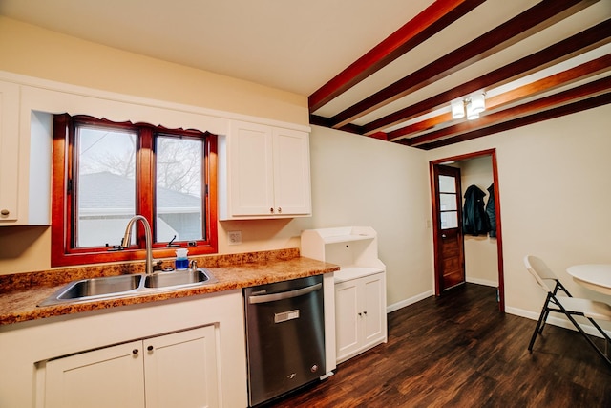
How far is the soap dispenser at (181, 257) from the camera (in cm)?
191.5
